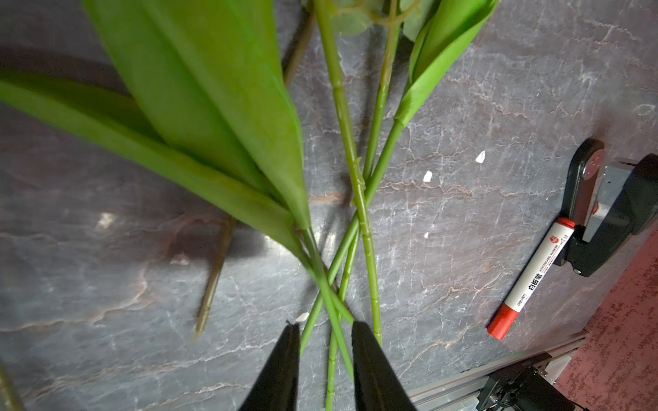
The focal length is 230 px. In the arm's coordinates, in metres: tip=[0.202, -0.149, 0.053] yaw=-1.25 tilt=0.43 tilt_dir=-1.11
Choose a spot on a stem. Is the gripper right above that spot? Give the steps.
Stem: at (327, 32)
Spot straight below the gripper: (295, 270)
Gap right in the image ~ 0.016 m
Gap up in the image ~ 0.105 m
Image right, in the arm's axes = (cos(yaw), sin(yaw)) = (cos(-1.25), sin(-1.25)) = (0.315, -0.949)
Image up, in the arm's axes = (-sin(yaw), cos(yaw)) = (0.949, 0.315)
Move = gap right * image right + gap up * image up = 0.016 * (0.315, -0.949) + 0.105 * (0.949, 0.315) = (0.105, 0.018) m
New position = tip + move = (0.202, -0.149) + (0.105, 0.018) = (0.307, -0.131) m
Distance to move = sqrt(0.105**2 + 0.018**2) = 0.107 m
Lined up (within 0.02 m)? 0.107 >= 0.02, so no
